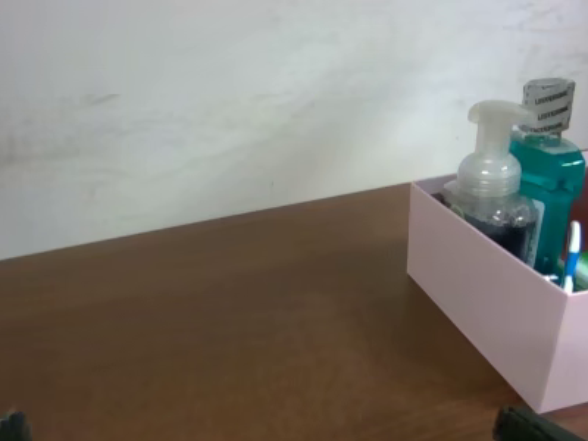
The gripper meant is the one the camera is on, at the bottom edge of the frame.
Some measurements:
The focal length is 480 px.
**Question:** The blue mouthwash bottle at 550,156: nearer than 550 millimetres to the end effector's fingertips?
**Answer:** yes

